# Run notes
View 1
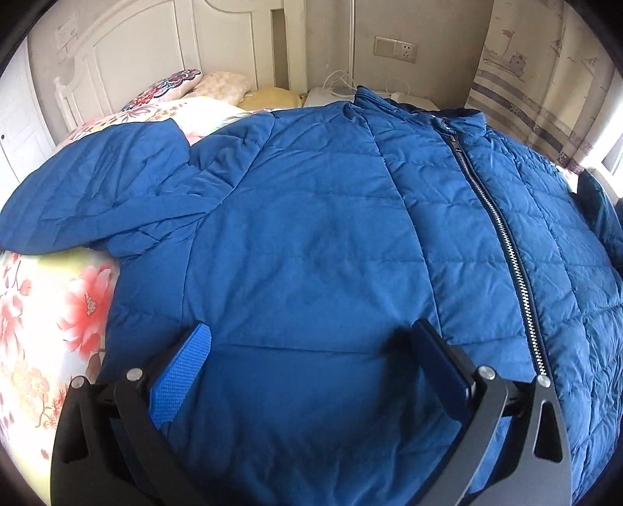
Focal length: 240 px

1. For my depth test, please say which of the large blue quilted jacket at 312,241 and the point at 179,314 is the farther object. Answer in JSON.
{"estimate": "large blue quilted jacket at 312,241"}
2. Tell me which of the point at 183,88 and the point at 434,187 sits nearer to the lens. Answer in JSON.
{"estimate": "point at 434,187"}
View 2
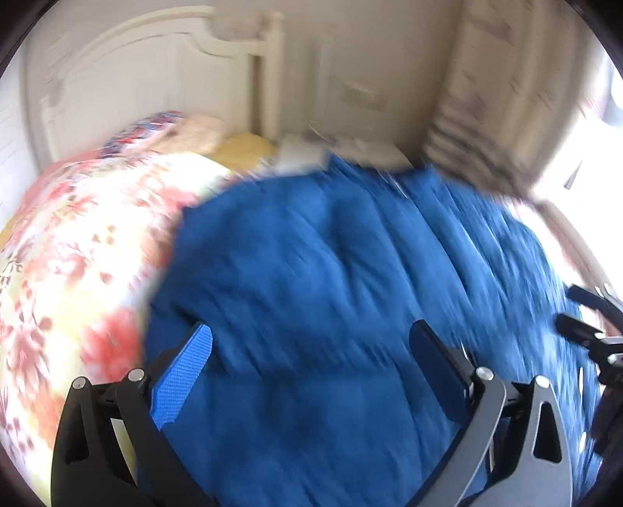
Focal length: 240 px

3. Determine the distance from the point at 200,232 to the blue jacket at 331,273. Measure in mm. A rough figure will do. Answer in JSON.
{"estimate_mm": 127}
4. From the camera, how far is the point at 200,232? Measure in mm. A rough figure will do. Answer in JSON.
{"estimate_mm": 202}
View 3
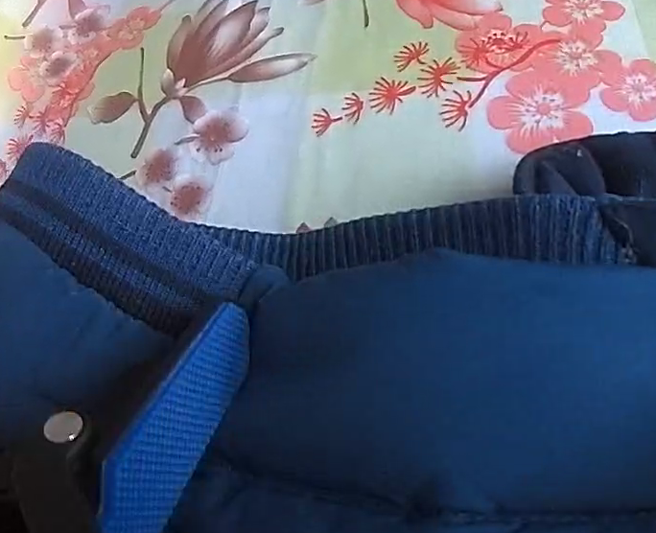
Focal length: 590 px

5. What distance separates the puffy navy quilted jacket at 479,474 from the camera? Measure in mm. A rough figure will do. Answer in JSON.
{"estimate_mm": 89}
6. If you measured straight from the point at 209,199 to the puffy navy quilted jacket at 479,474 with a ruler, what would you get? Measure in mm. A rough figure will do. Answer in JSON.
{"estimate_mm": 126}
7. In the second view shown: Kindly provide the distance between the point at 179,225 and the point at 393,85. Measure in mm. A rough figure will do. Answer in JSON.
{"estimate_mm": 1014}
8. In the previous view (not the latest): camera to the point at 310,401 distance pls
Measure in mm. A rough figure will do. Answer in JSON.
{"estimate_mm": 131}
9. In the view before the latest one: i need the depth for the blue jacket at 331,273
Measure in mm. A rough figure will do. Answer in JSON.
{"estimate_mm": 158}
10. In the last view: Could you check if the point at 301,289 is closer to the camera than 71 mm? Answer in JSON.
{"estimate": false}
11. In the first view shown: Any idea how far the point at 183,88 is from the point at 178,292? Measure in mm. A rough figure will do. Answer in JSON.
{"estimate_mm": 776}
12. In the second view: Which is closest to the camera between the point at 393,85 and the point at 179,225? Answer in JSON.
{"estimate": "point at 179,225"}
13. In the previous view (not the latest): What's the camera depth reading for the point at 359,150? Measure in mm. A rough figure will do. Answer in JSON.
{"estimate_mm": 840}
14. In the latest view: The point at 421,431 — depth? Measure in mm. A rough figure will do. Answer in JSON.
{"estimate_mm": 94}
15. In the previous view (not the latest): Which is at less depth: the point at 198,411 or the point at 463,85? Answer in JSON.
{"estimate": "point at 198,411"}
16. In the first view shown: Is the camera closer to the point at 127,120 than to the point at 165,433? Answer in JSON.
{"estimate": false}
